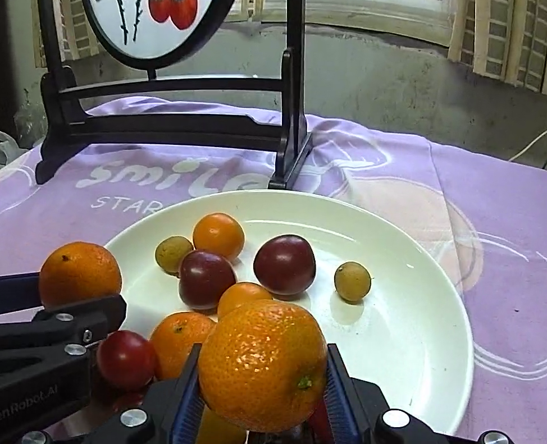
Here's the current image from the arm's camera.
depth reading for the plate at (405, 333)	8.0 inches
camera depth of pixel (3, 111)	43.7 inches
pixel (247, 101) z distance from camera	39.8 inches
farthest of pixel (257, 2) and pixel (206, 0)	Pixel (257, 2)
farther target (pixel (170, 142), pixel (195, 238))	Pixel (170, 142)
distance pixel (195, 238) to the plate at (405, 333)	6.3 inches
estimated depth of pixel (512, 83)	23.2 inches
true distance pixel (247, 101) to pixel (3, 111)	43.1 inches
